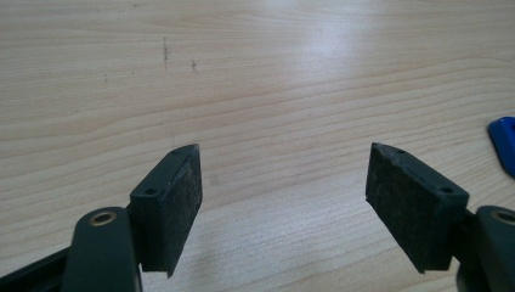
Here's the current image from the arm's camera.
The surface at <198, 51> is zero millimetres above the work surface.
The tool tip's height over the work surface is forty-three millimetres.
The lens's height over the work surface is one hundred forty-one millimetres.
